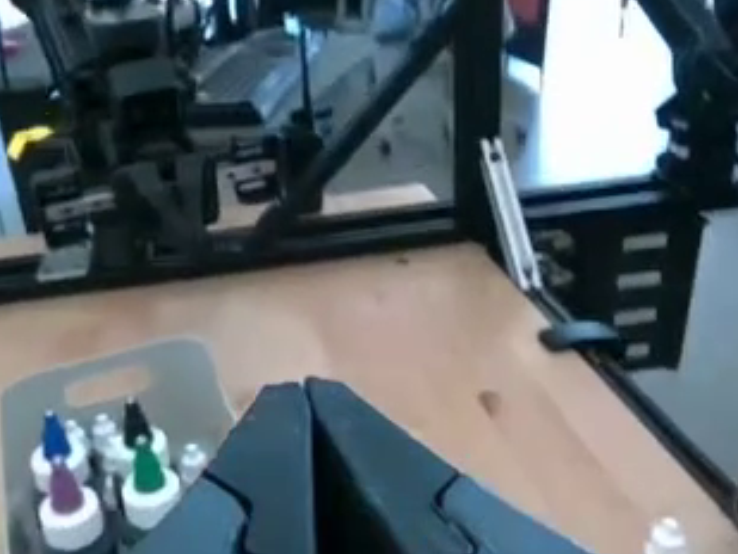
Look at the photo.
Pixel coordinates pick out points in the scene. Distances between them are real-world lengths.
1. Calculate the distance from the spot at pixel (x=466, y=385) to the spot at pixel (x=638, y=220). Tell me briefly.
roughly 36.0 cm
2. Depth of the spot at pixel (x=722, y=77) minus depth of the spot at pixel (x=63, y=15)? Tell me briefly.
Close to 15.8 cm.
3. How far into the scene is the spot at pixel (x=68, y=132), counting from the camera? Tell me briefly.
Somewhere near 58.6 cm.
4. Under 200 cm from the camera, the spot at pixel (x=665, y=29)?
yes
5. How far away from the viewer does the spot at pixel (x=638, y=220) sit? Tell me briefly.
Looks like 86.9 cm.
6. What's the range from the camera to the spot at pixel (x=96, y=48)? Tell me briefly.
The camera is 56.1 cm from the spot at pixel (x=96, y=48).
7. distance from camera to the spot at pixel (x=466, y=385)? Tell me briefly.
Its depth is about 60.8 cm.
